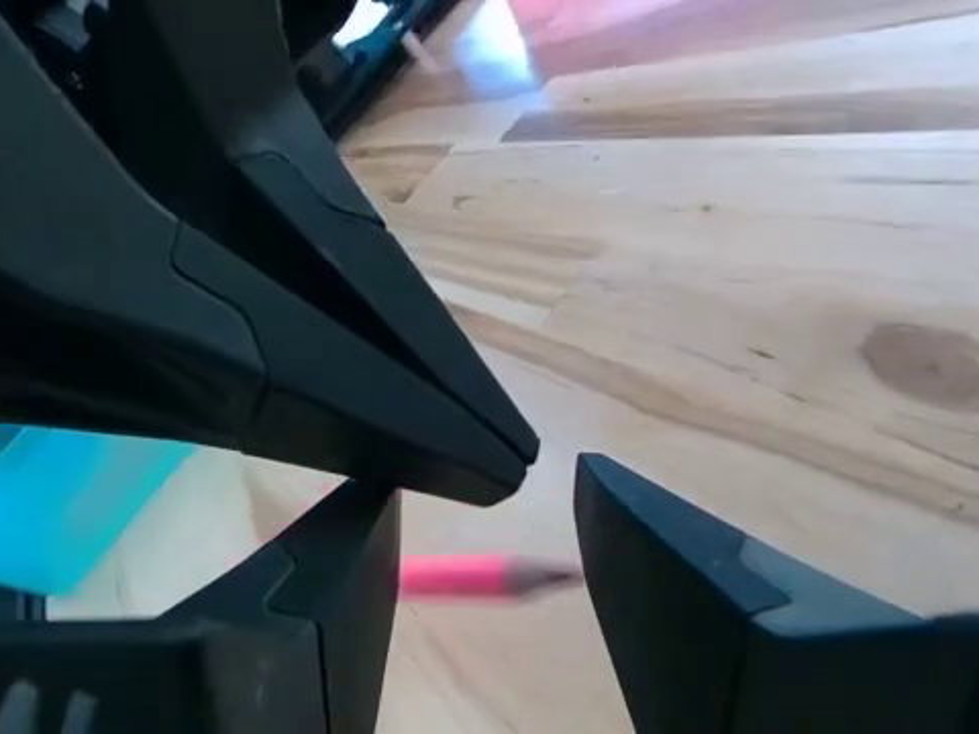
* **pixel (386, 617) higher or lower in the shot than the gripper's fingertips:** lower
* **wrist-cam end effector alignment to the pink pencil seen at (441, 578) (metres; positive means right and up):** -0.01, -0.06
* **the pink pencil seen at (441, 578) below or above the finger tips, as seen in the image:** below
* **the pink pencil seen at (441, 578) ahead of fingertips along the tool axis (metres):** 0.05
